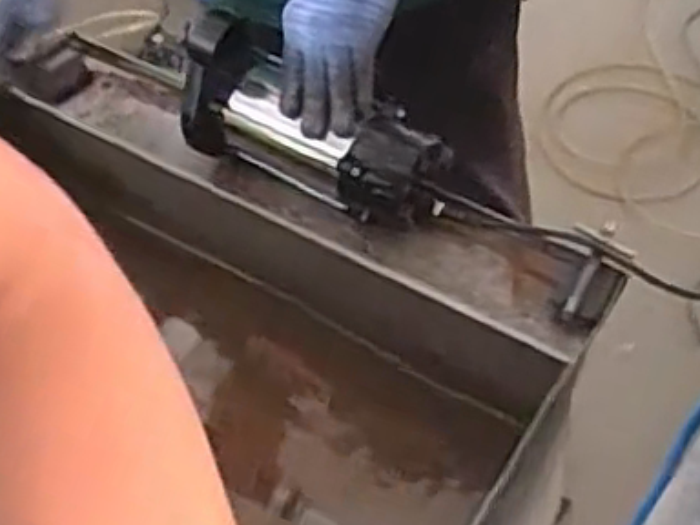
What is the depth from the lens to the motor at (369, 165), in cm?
99.3
